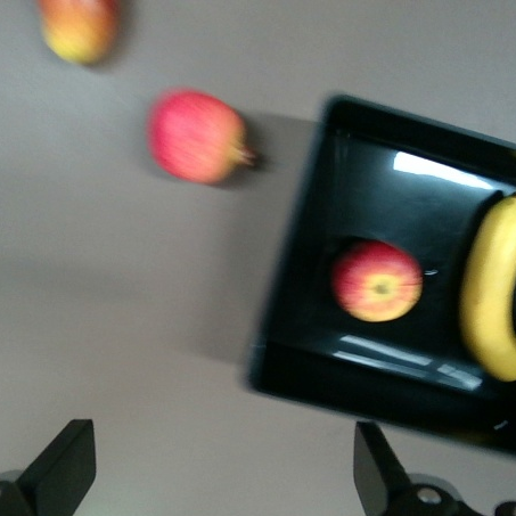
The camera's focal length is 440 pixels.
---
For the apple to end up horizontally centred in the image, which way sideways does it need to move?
Left
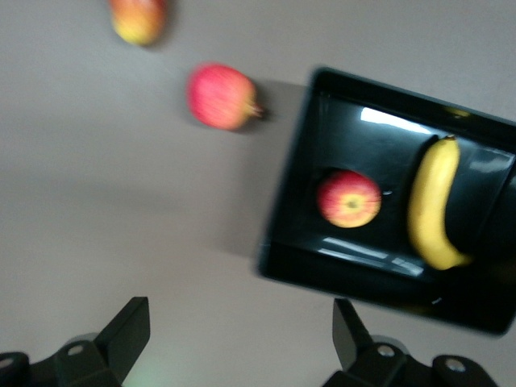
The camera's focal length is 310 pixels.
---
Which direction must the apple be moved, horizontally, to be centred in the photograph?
Left
